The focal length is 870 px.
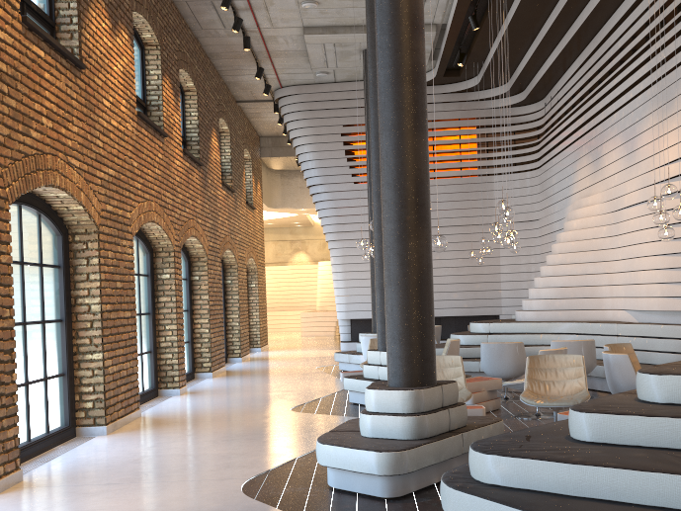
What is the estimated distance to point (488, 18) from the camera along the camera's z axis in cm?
1461

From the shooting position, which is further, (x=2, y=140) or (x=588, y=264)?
(x=588, y=264)

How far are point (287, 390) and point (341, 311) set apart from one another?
6.70 meters

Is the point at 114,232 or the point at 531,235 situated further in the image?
the point at 531,235

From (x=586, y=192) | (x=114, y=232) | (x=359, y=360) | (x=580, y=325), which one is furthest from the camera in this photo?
(x=359, y=360)

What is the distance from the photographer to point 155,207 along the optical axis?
40.3 feet

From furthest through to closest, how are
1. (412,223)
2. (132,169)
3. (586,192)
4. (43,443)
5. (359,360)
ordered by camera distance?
(359,360)
(586,192)
(132,169)
(43,443)
(412,223)

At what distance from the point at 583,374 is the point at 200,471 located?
3.71m

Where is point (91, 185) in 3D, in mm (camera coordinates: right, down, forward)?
(-2612, -729, 9406)

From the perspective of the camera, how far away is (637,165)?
11550 mm

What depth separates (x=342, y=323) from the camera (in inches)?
803

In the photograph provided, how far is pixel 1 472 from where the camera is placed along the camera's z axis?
266 inches

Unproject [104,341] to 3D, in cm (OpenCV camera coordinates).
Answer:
(-255, 94, 957)

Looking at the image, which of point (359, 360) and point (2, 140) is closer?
point (2, 140)

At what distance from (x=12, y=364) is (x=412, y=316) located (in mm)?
3239

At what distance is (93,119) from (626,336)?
7.31 meters

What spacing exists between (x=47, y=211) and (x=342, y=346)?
38.0ft

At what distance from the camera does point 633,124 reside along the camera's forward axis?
11.7 meters

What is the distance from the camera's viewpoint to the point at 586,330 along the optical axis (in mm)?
12495

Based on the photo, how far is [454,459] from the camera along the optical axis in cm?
648

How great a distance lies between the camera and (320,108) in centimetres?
1957

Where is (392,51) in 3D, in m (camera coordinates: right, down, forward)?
(0.39, -1.51, 6.56)

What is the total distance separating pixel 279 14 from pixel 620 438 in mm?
11755
